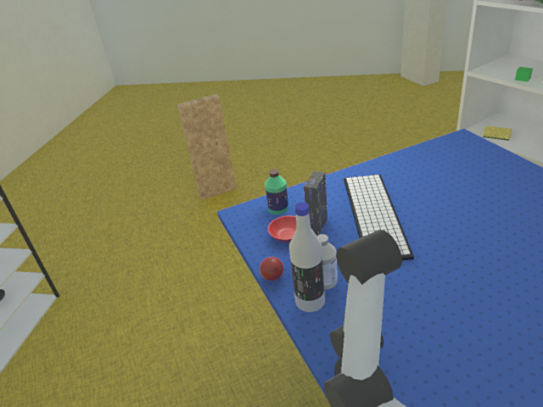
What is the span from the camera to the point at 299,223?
3.346ft

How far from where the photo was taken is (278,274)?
4.015ft

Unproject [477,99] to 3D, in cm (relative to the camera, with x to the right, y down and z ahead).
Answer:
(96.2, -48.6, 213.6)

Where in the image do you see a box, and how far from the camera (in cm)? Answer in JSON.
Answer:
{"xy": [316, 201], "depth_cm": 131.4}

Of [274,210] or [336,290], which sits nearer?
[336,290]

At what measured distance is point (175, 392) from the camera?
1881mm

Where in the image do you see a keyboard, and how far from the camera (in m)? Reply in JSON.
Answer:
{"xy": [375, 210], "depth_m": 1.431}

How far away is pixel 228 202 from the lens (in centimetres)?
297.9

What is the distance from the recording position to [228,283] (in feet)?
7.755

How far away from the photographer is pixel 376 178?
158.0 cm

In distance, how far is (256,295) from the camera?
7.459 feet

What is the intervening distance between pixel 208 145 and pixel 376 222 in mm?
1682

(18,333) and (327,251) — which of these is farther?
(18,333)

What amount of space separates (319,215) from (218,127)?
161.4 cm

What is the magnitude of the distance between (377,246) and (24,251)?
6.744 feet

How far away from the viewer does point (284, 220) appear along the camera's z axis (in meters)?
1.434

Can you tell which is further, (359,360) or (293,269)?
(293,269)

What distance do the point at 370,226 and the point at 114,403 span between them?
129.9 centimetres

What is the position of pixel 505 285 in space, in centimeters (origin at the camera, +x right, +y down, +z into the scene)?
(58.8, 20.6, 114.9)

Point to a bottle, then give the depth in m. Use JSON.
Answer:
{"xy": [306, 263], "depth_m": 1.053}
